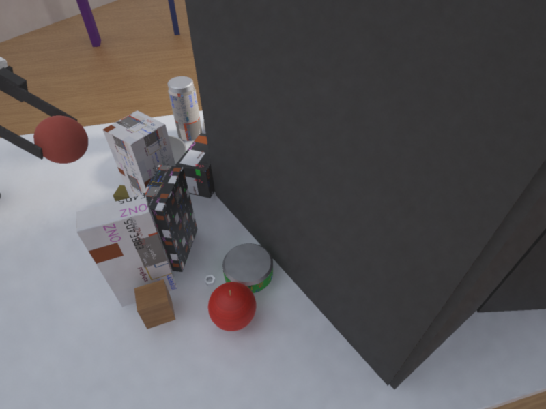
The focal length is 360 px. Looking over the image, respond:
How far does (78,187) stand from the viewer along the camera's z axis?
77.7cm

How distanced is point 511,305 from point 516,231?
14.97 inches

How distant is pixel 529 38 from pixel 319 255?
35.2 cm

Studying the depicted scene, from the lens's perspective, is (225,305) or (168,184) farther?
(168,184)

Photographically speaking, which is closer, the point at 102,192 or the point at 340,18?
the point at 340,18

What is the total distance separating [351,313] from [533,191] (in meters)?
0.313

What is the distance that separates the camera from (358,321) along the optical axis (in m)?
0.487

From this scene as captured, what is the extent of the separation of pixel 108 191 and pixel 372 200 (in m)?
0.613

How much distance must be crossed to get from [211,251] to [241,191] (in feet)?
0.420

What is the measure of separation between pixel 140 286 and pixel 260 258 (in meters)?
0.193

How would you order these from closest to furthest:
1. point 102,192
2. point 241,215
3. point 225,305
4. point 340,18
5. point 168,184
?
point 340,18 < point 225,305 < point 168,184 < point 241,215 < point 102,192

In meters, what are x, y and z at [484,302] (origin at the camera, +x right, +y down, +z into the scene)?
(0.326, 0.151, 0.553)

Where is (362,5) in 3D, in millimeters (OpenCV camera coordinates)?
(67, -148, 267)

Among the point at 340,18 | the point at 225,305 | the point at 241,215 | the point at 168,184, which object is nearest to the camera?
the point at 340,18

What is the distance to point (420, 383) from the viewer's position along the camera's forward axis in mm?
502

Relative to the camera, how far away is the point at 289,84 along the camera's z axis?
38.4 cm

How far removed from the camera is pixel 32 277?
2.036 ft

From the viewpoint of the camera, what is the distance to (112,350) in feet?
1.747

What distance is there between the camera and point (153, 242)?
50.9 cm

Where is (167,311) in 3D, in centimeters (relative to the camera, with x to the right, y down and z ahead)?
(-15.9, 16.2, 54.3)

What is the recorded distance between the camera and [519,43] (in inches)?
7.76

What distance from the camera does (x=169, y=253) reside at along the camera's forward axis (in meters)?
0.590

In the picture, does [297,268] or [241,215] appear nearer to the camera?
[297,268]
